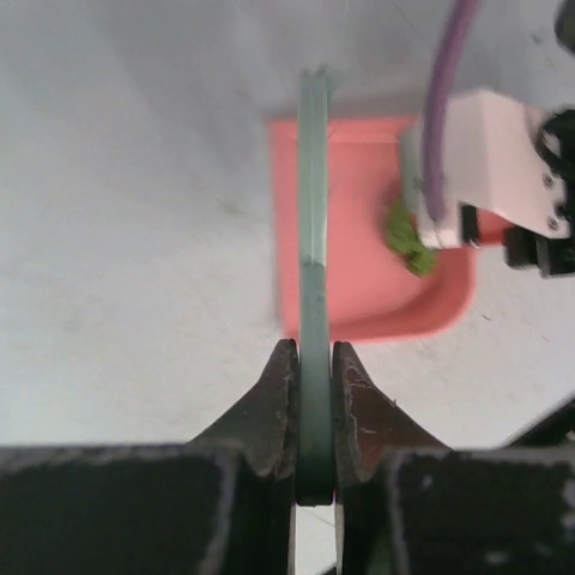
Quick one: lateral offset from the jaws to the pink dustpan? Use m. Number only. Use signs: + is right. +0.046
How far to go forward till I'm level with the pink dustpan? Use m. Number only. 0.140
